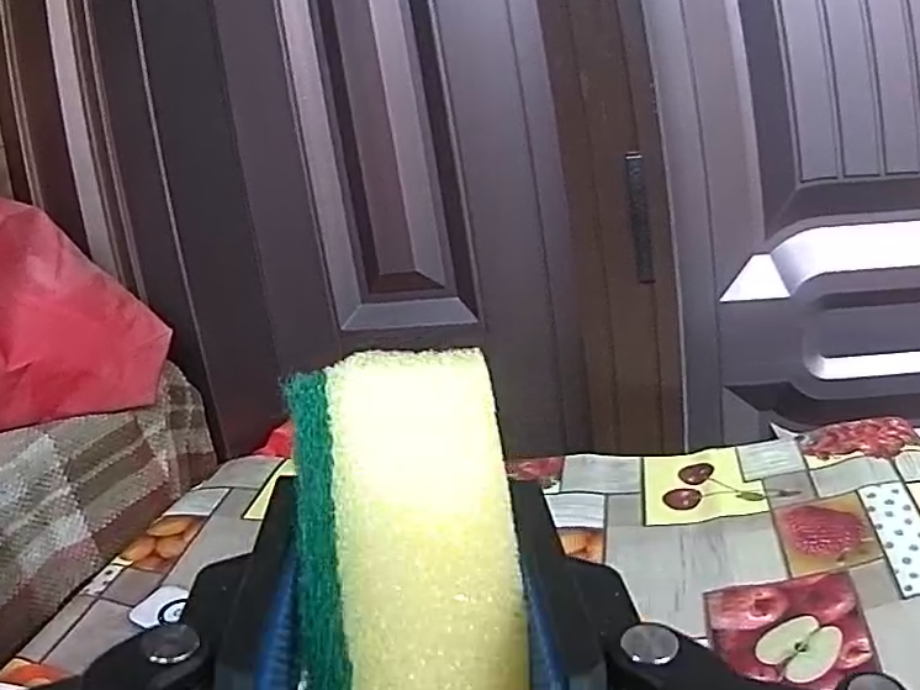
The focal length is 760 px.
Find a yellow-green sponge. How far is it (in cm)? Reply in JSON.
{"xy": [410, 578], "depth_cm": 8.2}
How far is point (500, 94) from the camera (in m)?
0.937
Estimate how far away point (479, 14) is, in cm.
91.6
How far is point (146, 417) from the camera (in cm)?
85.9
